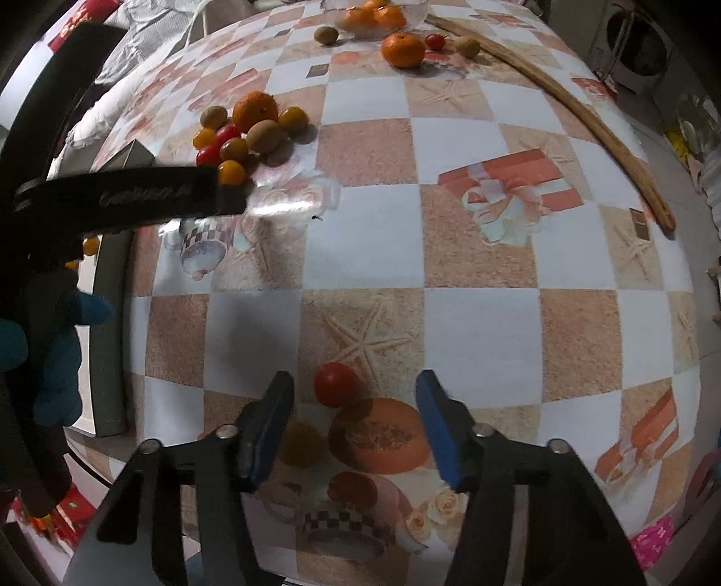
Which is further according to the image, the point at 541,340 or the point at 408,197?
the point at 408,197

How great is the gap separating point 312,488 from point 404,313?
10.8 centimetres

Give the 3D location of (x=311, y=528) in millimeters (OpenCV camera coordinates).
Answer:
(-24, 125, 119)

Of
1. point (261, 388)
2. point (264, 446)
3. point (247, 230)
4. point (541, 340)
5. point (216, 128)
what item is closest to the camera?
point (264, 446)

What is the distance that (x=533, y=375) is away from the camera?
0.396 ft

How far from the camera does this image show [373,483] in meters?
0.123

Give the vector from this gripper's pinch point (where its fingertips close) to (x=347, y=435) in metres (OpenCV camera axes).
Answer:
(-0.004, 0.029, 0.003)

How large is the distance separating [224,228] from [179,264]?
0.046m

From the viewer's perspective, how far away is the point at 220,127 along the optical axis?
0.196 m

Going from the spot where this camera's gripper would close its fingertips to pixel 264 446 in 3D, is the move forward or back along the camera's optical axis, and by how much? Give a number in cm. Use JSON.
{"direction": "back", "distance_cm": 5.6}

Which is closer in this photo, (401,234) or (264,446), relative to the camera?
(264,446)

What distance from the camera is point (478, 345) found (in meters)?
0.130

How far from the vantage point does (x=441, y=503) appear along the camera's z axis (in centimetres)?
11.4

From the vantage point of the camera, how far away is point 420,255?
143 millimetres

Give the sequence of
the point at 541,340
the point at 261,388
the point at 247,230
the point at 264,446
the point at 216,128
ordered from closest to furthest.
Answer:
the point at 264,446 < the point at 541,340 < the point at 261,388 < the point at 247,230 < the point at 216,128

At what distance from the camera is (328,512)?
0.121 metres

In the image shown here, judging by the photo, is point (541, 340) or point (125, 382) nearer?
point (541, 340)

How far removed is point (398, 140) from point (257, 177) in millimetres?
101

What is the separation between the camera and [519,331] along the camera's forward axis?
12.7cm

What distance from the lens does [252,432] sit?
75 mm

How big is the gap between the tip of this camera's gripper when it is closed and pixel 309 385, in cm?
2.8

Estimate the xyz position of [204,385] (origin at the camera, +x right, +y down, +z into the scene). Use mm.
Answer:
(-94, 49, 153)

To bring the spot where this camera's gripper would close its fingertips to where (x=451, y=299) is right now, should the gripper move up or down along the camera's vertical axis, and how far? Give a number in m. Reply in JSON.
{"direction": "up", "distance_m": 0.041}

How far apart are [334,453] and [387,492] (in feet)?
0.116

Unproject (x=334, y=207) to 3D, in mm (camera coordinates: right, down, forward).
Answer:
(-11, -60, 158)

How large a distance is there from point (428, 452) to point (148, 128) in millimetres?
467

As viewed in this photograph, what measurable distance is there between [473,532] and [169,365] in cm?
19.6
